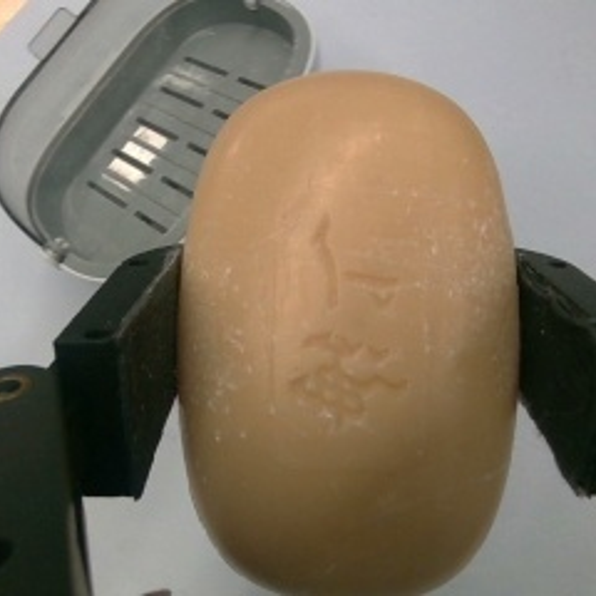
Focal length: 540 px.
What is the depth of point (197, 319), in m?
0.091
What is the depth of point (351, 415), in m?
0.081
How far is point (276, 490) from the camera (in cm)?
8.2
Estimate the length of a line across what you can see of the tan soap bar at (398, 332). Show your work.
True size ~ 5.8 cm
Edge pixels: (180, 332), (517, 332)
Apparent size = 517 - 180 = 337 px
